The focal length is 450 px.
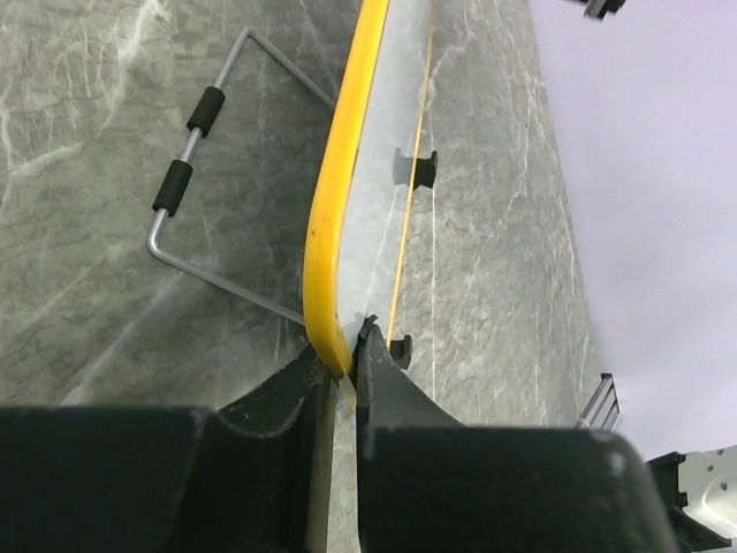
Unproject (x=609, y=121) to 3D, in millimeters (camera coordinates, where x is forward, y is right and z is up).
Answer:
(693, 377, 245)

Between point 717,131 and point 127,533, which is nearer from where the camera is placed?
point 127,533

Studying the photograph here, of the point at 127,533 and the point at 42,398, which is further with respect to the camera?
the point at 42,398

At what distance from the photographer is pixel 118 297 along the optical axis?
192 mm

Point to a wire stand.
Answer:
(173, 187)

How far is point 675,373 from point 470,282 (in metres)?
0.501

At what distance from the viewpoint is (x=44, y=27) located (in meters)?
0.183

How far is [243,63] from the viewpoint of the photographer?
0.258 metres

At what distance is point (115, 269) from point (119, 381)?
4.8 cm

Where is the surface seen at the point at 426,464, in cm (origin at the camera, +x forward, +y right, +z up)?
(3.4, 0.5, -1.4)

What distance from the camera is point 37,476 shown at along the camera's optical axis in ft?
0.108

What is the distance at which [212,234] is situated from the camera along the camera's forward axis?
230 mm

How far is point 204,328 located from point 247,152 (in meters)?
0.101

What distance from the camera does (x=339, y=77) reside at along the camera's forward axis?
321mm

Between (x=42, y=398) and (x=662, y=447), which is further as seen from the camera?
(x=662, y=447)

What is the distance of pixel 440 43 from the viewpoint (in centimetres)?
44.6

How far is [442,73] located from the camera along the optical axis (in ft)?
1.453

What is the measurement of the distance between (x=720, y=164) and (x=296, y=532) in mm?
774
